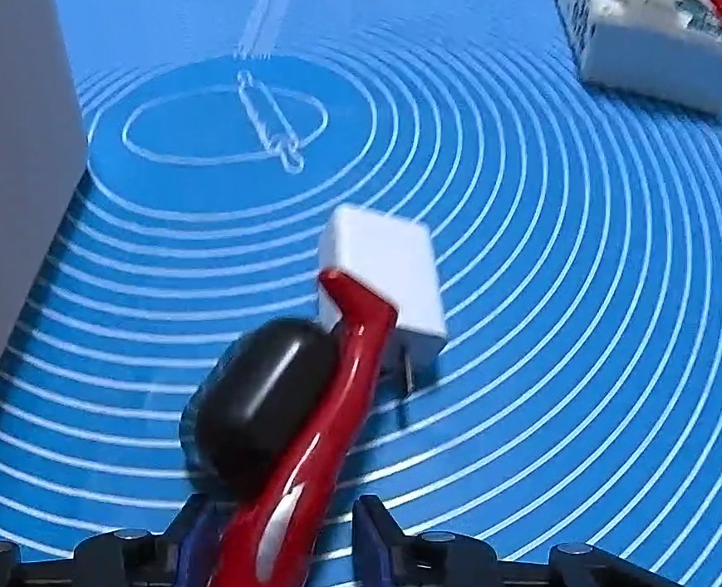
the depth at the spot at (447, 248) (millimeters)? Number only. 234
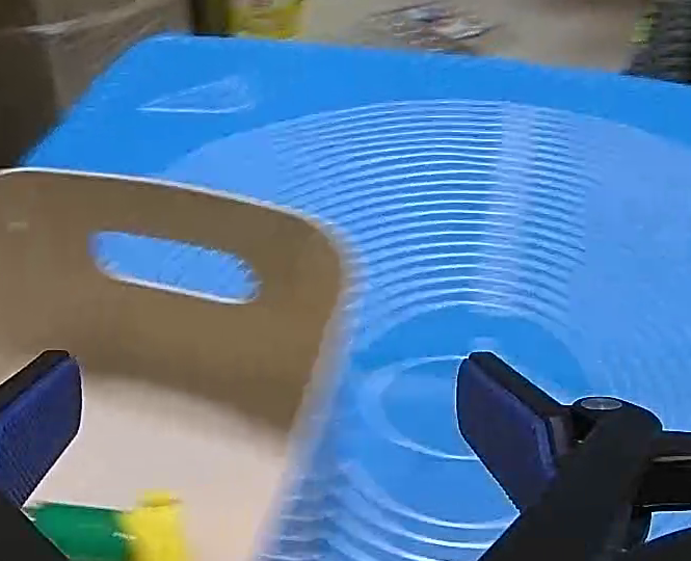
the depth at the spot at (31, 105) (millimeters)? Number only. 1015
